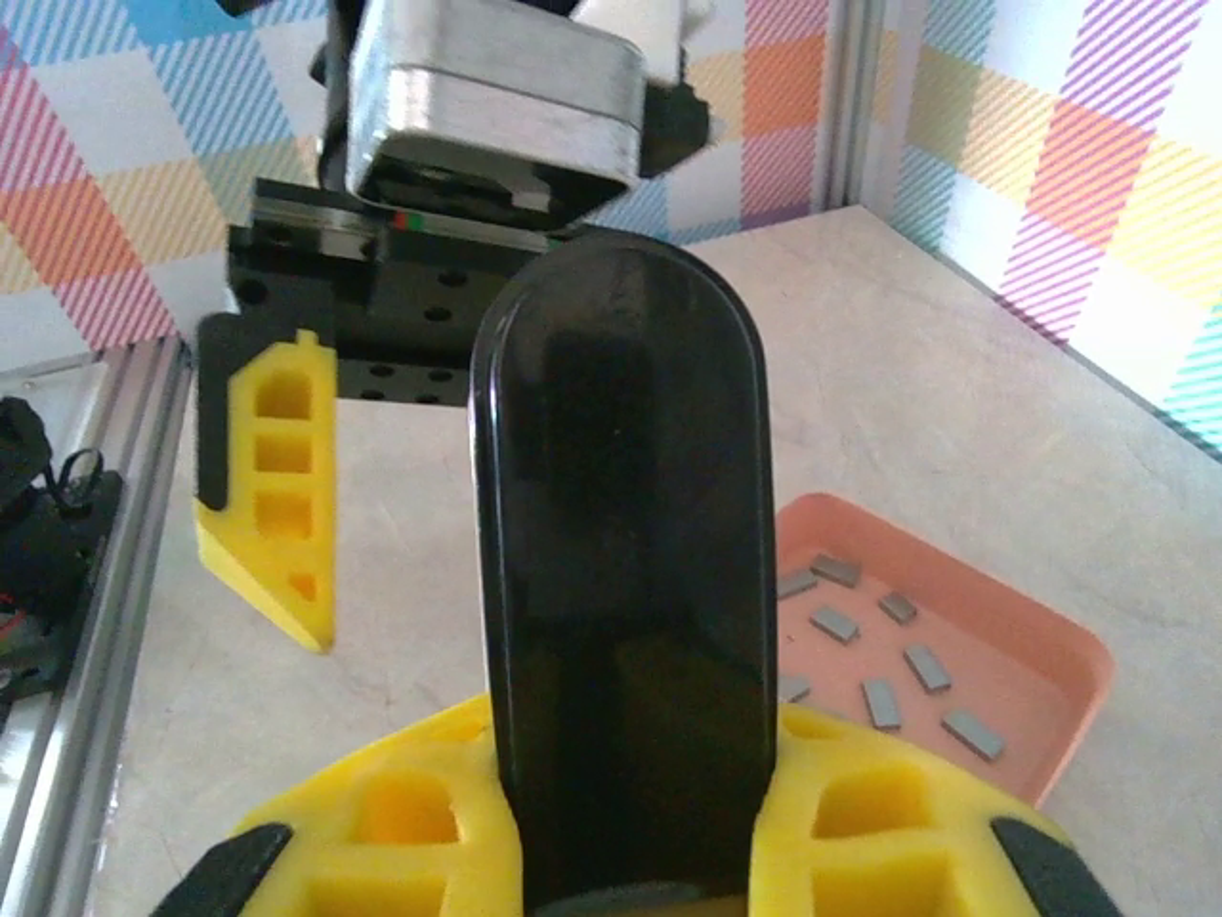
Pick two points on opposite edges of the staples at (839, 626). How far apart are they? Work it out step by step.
Actual size ~ 2.6 cm
Edge pixels: (815, 610), (854, 637)
Apparent size = sqrt((854 - 815)**2 + (637 - 610)**2) = 47 px
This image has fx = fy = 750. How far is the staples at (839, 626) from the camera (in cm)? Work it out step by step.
Depth = focal length * actual size / apparent size = 750 * 2.6 / 47 = 41.5 cm
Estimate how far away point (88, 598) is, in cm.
50.1
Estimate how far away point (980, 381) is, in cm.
57.8
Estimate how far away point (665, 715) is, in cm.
7.0
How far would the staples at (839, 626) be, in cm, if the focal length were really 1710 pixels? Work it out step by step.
Depth = focal length * actual size / apparent size = 1710 * 2.6 / 47 = 94.6 cm
